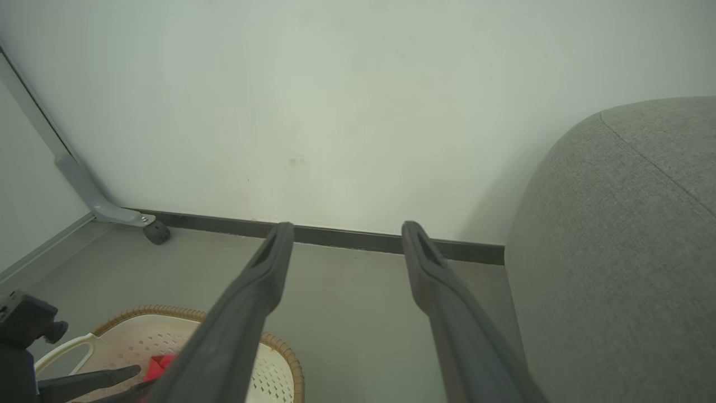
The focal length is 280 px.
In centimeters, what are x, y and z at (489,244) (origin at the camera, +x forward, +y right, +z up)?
(50.6, 23.8, -4.1)

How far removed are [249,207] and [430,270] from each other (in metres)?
0.594

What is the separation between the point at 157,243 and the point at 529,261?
790mm

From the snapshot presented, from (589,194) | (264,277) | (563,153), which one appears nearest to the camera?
(264,277)

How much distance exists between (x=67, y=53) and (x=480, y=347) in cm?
81.1

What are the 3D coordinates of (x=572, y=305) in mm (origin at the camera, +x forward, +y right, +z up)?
(218, 171, -67)

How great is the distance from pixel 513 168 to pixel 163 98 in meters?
0.619

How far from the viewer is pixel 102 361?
1.093ft

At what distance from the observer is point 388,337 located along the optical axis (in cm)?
44.2

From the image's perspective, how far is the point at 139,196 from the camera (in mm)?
706

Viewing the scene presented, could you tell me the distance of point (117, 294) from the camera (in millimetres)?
570

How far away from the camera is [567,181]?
0.258 m

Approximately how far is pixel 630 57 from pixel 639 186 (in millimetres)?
216

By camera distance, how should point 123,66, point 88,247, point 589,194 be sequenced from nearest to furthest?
1. point 589,194
2. point 123,66
3. point 88,247

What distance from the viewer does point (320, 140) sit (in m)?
0.466

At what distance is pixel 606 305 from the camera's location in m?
0.179

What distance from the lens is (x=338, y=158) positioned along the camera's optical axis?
0.479m

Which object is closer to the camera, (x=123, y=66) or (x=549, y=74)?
(x=549, y=74)

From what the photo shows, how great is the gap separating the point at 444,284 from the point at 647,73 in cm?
41.0

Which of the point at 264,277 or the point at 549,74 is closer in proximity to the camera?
the point at 264,277

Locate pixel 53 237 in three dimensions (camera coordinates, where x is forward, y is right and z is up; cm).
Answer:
(63.6, -74.9, -3.7)

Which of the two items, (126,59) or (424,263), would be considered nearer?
(424,263)

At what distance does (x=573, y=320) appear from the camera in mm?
214
